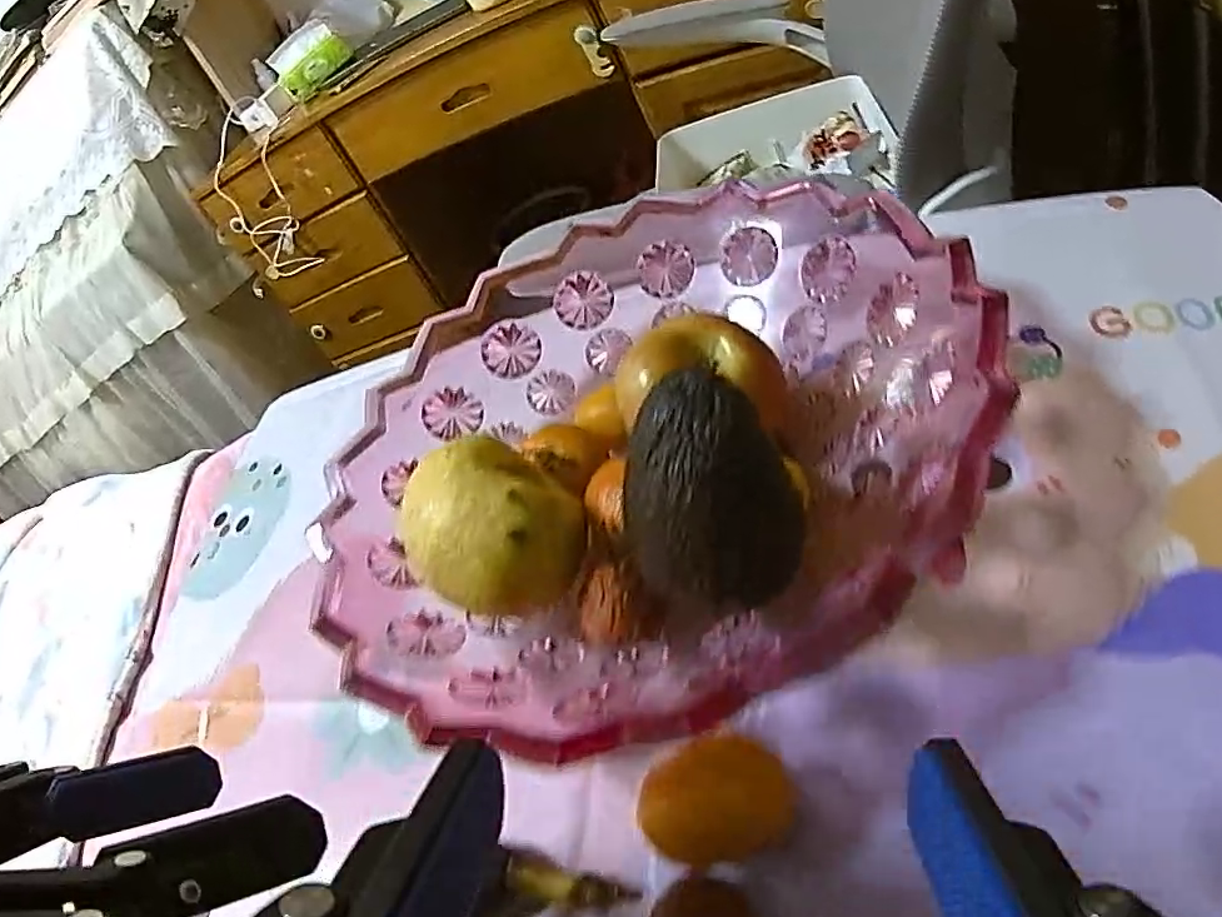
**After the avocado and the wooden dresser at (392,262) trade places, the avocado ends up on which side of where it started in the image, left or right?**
left

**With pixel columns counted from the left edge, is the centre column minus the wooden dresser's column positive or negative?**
positive

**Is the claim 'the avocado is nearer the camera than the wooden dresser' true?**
yes

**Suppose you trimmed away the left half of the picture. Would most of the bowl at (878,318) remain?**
yes

